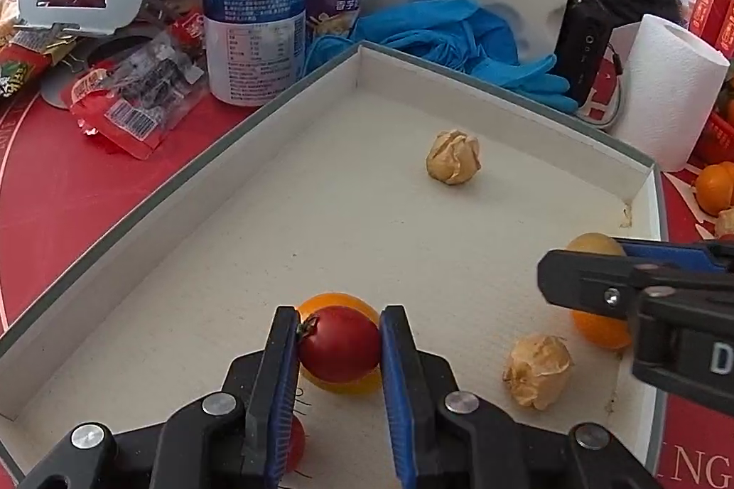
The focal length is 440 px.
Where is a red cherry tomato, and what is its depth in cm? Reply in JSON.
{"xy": [338, 336], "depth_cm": 10.8}
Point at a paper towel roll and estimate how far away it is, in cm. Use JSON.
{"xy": [673, 73], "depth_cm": 21.9}
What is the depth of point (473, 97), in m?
0.253
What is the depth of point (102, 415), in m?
0.128
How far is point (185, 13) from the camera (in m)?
0.315
